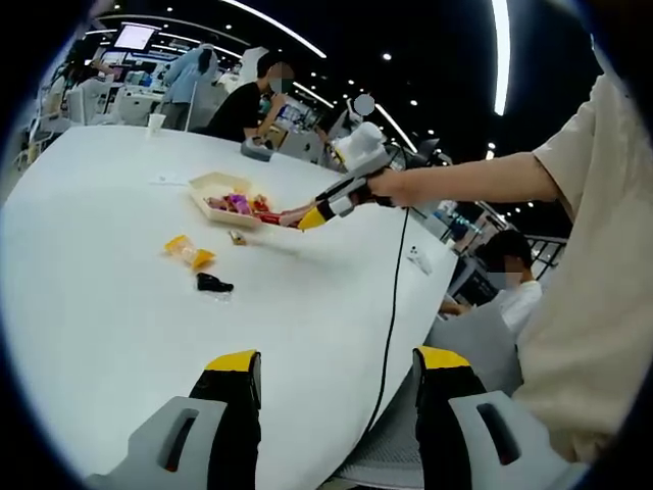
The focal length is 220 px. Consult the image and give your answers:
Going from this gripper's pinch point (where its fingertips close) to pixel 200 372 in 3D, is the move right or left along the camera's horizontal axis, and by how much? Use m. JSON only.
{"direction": "left", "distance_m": 0.128}

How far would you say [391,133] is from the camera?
493.9 cm

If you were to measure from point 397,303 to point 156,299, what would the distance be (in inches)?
18.10

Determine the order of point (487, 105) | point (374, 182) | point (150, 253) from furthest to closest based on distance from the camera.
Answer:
1. point (487, 105)
2. point (374, 182)
3. point (150, 253)

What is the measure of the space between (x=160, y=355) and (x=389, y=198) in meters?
0.38

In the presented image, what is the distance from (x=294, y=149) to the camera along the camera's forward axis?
14.747ft

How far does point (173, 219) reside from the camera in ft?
0.98

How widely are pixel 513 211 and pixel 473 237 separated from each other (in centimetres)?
172.9

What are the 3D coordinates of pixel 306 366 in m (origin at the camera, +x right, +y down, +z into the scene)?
(-0.032, 0.140, 0.234)

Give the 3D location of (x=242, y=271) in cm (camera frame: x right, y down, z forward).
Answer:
(-13.8, 3.0, 30.9)

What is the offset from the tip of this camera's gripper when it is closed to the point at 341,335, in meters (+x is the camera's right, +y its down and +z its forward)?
(0.015, 0.076, 0.183)

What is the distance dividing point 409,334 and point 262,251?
328 mm

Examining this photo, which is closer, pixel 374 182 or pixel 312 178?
pixel 374 182

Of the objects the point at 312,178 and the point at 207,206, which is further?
the point at 312,178

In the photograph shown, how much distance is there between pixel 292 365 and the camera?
22.6 centimetres

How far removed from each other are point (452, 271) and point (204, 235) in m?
1.16

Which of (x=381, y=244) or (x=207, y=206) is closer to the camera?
(x=207, y=206)

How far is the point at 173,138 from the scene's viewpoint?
1.953 ft

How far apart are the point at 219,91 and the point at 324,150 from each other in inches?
37.50

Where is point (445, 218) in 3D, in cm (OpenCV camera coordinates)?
(251.0, -71.8, 433.5)

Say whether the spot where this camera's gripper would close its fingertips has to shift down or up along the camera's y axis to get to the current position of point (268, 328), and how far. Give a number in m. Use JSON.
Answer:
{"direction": "down", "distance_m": 0.047}

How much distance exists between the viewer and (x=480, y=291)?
246.2 centimetres

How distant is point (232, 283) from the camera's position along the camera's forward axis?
278mm

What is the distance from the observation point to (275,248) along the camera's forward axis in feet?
1.32

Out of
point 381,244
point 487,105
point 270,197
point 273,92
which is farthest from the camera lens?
point 487,105

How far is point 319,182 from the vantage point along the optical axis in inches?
41.91

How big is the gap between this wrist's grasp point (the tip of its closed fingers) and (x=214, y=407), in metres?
0.08
